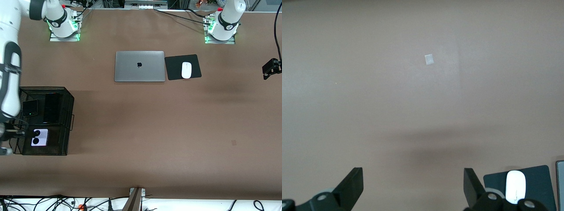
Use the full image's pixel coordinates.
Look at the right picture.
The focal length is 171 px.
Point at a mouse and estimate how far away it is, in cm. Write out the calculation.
Position in the image: (515, 186)
Edge pixels: (505, 186), (525, 186)
Size in pixels = 525 - 505 = 20 px
Physical size ≈ 6.0 cm
Depth = focal length × physical size / size in pixels = 171 × 6.0 / 20 = 51.3 cm
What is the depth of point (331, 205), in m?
0.097
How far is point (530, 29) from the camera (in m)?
0.509
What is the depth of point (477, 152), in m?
0.557
